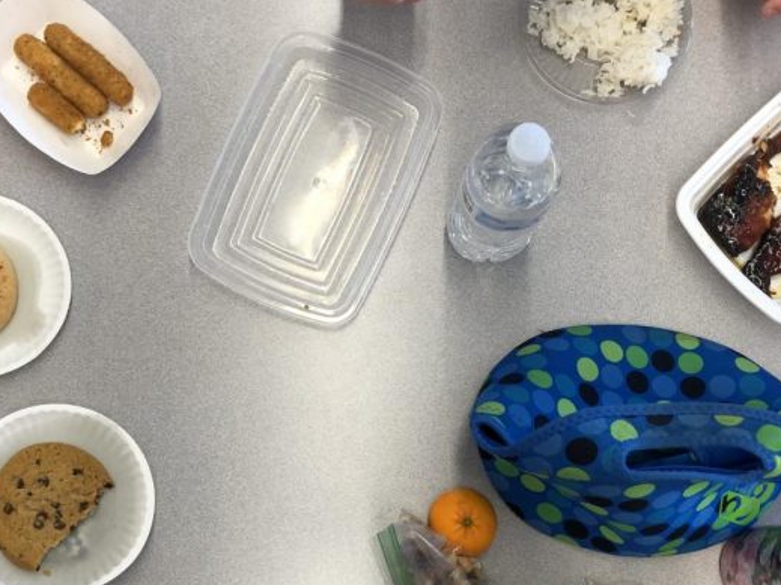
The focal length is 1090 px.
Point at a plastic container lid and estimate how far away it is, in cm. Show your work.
Position in the image: (315, 179)
Edge pixels: (261, 303), (372, 53)
Apparent span = √((372 − 261)² + (303 − 53)²) = 274 px
True span ≈ 21.2 cm
Depth = focal length × true span / apparent span = 1090 × 21.2 / 274 = 84.3 cm
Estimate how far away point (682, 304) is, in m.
0.828
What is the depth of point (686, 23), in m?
0.849
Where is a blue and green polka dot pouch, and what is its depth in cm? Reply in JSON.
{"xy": [647, 439], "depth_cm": 70.0}
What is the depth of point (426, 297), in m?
0.827
